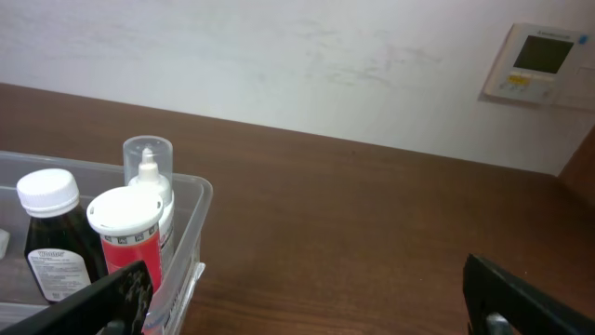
Operator: Next, the distance between the spot at column 326, row 150 and the wall thermostat @ column 535, row 63. Report lengths in centimeters. Return JSON.
Robot: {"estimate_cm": 38.9}
Operator: Next, the distance between the spot at column 225, row 317 and the spot at column 472, row 288. Report lengths in centimeters. Return JSON.
Robot: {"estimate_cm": 22.5}
Operator: Next, the distance between the spot at column 548, row 41 and the spot at column 270, row 305. Report lengths in centimeters. Return JSON.
Robot: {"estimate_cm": 60.4}
